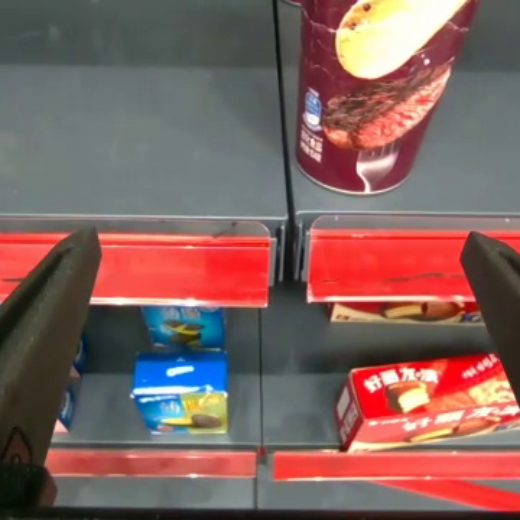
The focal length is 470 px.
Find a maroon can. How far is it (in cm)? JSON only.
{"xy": [379, 44], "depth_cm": 18.1}
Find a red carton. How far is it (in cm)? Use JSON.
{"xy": [418, 402], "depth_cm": 47.9}
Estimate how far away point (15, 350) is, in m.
0.083
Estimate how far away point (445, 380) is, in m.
0.486
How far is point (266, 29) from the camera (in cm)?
34.7
